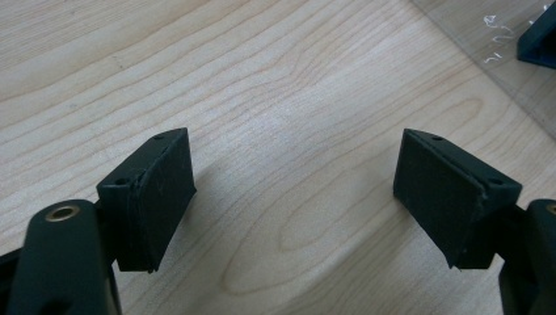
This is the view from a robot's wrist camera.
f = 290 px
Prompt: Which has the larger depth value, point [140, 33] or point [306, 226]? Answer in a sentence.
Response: Point [140, 33] is the more distant one.

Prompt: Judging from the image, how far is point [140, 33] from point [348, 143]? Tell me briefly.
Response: Around 10.9 centimetres.

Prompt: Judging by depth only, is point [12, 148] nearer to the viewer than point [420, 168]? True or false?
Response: false

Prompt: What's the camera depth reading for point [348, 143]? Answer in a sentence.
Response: It's roughly 11.3 centimetres from the lens.

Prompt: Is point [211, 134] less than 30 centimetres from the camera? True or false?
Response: true

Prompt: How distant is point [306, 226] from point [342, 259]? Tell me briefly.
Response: About 1.6 centimetres, straight-line.

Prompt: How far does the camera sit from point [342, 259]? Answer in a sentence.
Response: That's 9.5 centimetres.

